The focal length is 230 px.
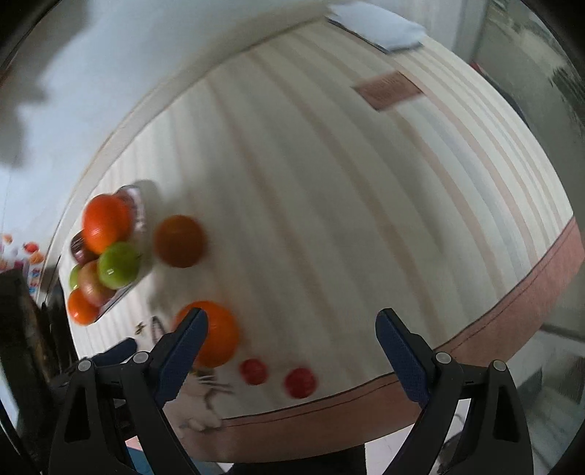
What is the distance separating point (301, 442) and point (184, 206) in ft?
1.00

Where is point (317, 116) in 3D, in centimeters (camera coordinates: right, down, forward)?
(2.9, -14.2, 21.2)

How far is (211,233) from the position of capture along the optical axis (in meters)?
0.23

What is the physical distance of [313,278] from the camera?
0.20 m

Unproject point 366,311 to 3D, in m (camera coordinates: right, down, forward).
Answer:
(0.065, 0.054, 0.181)

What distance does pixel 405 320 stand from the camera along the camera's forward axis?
17.0 cm

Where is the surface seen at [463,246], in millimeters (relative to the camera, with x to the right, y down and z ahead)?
(156, -2, 161)

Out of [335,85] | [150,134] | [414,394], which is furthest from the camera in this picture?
[150,134]

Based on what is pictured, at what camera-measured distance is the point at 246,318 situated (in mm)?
210

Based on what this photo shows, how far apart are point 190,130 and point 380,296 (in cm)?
31.0

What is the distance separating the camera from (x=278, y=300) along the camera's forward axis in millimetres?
203

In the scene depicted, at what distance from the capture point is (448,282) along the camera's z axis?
162 mm

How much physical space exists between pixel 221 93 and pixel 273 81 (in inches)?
3.19

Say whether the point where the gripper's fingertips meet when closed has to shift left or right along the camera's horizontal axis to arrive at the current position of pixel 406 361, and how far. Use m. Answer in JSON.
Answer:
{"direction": "right", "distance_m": 0.045}

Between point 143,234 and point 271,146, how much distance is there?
201 mm

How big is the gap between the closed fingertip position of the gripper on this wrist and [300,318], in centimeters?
7.2

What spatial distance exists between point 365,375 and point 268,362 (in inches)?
3.65

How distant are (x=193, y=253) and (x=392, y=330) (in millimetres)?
179

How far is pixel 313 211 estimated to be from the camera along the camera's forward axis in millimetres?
203

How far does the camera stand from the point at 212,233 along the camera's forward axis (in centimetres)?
23.1

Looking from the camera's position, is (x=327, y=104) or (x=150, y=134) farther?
(x=150, y=134)

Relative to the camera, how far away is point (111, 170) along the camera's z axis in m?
0.32

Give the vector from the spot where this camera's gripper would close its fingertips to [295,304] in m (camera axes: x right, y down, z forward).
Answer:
(0.003, 0.013, 0.069)

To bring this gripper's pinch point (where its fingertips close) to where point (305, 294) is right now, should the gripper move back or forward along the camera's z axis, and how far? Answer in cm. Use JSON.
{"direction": "forward", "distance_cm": 6.8}

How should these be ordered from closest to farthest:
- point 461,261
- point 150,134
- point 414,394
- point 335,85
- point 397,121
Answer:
1. point 414,394
2. point 461,261
3. point 397,121
4. point 335,85
5. point 150,134

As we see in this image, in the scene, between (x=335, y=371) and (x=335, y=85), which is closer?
(x=335, y=371)
